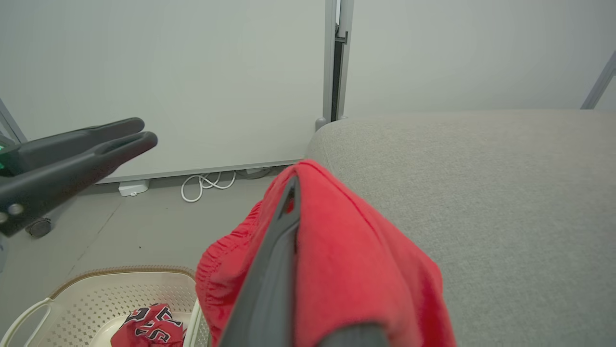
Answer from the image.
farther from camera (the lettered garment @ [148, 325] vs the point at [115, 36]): The point at [115, 36]
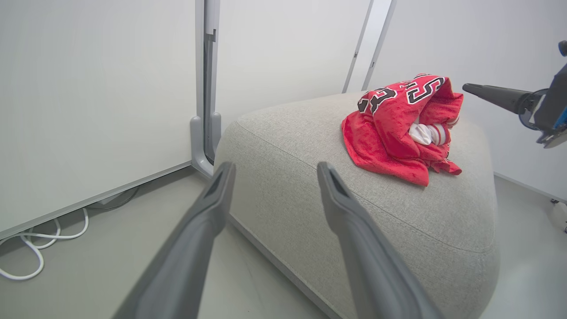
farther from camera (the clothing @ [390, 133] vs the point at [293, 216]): The point at [293, 216]
